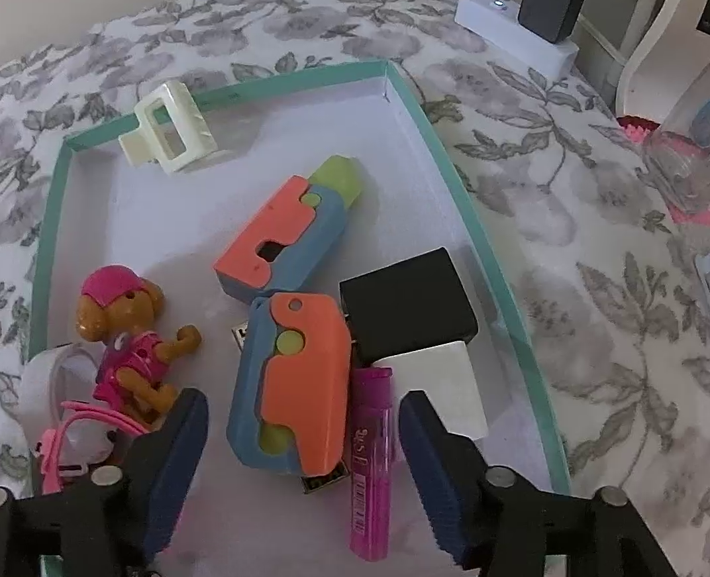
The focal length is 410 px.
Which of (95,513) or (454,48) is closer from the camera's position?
(95,513)

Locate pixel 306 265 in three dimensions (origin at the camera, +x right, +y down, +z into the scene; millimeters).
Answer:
(-21, -10, 178)

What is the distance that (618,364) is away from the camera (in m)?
0.19

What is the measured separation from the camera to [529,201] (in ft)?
0.77

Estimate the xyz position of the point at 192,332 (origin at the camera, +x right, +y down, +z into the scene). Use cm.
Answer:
(-7.6, 2.1, 18.0)

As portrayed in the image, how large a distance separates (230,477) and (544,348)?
6.49 inches

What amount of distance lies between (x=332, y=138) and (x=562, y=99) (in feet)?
0.67

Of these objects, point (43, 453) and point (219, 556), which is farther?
point (219, 556)

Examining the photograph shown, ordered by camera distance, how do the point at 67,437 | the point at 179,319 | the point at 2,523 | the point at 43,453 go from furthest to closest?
the point at 179,319
the point at 67,437
the point at 43,453
the point at 2,523

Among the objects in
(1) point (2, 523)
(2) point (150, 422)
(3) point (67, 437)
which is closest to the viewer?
(1) point (2, 523)

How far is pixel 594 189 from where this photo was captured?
242mm

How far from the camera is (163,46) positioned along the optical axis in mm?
303

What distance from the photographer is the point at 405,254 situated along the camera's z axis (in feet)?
0.69

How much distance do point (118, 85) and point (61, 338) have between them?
233 millimetres

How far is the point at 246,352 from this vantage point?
155mm

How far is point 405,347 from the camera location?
162 millimetres

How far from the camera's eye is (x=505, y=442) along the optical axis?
171 millimetres

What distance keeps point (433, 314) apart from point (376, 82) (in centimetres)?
17.6

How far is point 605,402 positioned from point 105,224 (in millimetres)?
308

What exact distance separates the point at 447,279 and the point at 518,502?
0.11 m

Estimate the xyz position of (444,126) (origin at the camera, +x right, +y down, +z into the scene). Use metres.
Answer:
(0.063, -0.109, 0.257)

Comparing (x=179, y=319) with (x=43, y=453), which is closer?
(x=43, y=453)

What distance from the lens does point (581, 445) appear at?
174mm
